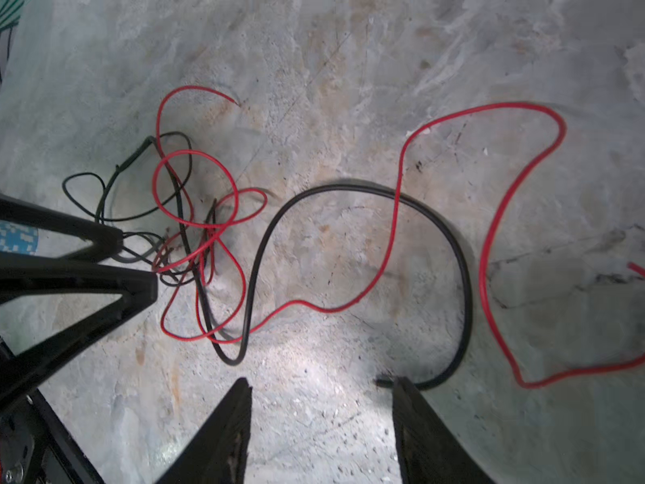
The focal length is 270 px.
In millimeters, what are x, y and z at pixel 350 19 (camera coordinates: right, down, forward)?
(17, -122, 157)

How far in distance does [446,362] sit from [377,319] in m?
0.034

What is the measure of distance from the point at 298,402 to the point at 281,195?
0.110 meters

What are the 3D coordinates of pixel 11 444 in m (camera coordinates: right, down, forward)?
(-0.286, 0.173, 0.250)

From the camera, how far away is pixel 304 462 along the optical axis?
144mm

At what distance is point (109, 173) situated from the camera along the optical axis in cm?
24.6

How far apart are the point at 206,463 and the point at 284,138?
15.2 centimetres

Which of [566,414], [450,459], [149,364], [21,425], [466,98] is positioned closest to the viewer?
[450,459]

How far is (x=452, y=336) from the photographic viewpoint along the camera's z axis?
0.121m

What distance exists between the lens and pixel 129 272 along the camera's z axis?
127 millimetres

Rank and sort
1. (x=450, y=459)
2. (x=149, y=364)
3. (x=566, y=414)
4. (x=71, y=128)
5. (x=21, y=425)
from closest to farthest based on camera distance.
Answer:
1. (x=450, y=459)
2. (x=566, y=414)
3. (x=149, y=364)
4. (x=21, y=425)
5. (x=71, y=128)

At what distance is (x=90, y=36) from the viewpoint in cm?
28.5

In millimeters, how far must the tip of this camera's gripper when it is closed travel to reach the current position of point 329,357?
49

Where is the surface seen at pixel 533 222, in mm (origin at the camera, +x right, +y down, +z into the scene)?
(87, -8, 113)

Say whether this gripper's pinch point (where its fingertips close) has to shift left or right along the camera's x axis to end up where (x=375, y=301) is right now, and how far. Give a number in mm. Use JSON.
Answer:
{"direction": "right", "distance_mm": 28}

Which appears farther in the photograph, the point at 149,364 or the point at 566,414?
the point at 149,364

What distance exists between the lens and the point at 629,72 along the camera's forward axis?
0.343 feet

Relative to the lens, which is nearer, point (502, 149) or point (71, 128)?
point (502, 149)

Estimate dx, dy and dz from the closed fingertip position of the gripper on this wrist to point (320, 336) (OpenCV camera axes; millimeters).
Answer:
(1, -2, 52)

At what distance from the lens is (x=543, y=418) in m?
0.106

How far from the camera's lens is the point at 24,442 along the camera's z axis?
0.787 feet

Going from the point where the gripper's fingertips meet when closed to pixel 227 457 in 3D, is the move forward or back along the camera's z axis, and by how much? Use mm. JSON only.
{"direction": "back", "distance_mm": 19}

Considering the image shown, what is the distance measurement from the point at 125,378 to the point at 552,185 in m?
0.290

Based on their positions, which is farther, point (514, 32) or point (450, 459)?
point (514, 32)

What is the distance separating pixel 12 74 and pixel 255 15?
41.6cm

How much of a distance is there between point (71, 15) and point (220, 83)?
27.6cm

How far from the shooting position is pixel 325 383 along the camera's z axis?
143 mm
